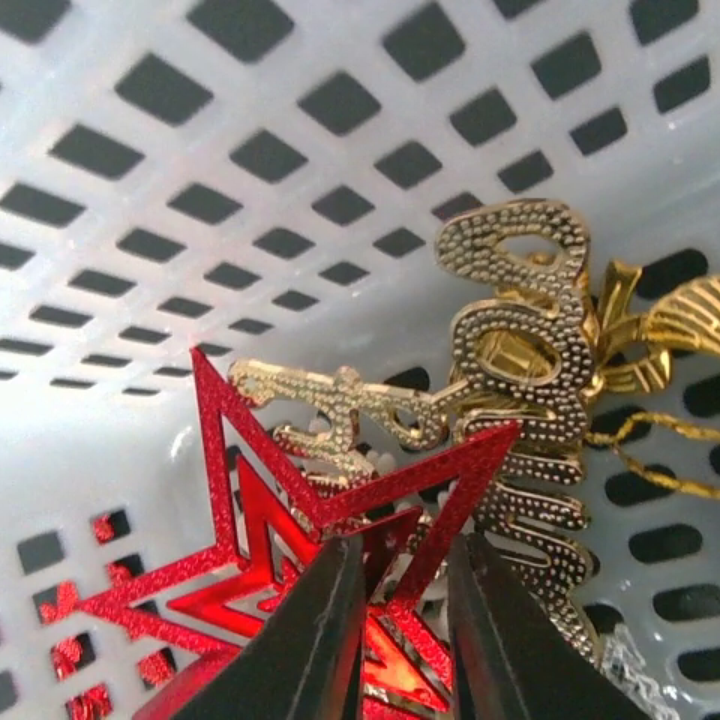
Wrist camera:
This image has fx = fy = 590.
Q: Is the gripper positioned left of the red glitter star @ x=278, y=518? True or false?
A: false
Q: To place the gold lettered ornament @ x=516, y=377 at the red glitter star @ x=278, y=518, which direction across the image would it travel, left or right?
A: left
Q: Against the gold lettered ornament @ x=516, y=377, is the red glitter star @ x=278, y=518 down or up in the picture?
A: down
